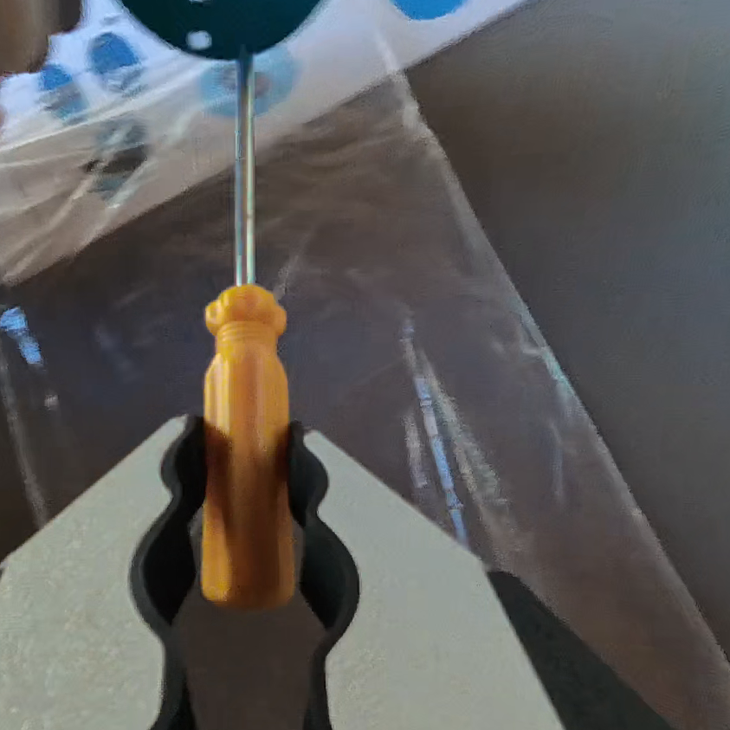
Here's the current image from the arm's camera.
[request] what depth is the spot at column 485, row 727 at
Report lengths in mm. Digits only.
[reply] 69
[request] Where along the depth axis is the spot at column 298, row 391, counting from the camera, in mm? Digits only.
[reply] 235
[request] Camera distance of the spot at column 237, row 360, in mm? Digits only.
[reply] 143
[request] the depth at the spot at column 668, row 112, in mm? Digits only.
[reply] 283
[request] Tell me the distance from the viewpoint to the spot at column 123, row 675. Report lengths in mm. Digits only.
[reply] 70
